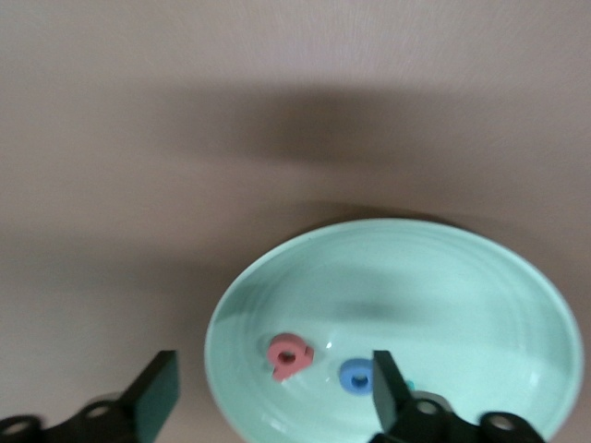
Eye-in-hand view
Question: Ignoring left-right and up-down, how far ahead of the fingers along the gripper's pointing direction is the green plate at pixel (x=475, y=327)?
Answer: 0.036 m.

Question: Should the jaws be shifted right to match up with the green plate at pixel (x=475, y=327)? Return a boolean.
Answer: True

